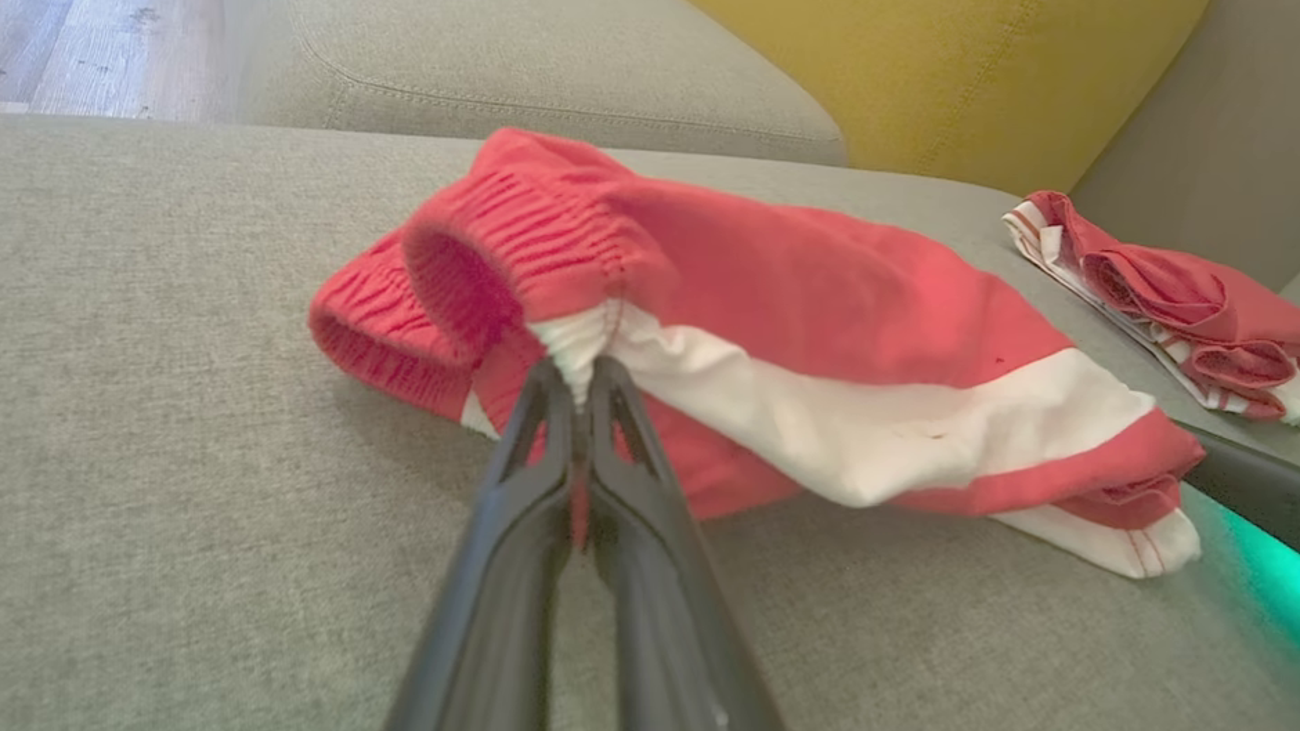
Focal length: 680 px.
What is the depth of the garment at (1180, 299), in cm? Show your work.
Actual size ≈ 5.3 cm
Endpoints: (1150, 350), (1205, 260)
Size in the image = √((1205 − 1150)² + (350 − 260)²) = 105 px
Distance from the camera = focal length × actual size ÷ size in the image = 680 × 5.3 ÷ 105 = 34.3 cm
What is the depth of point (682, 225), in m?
0.120
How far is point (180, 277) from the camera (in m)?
0.196
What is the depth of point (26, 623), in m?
0.117
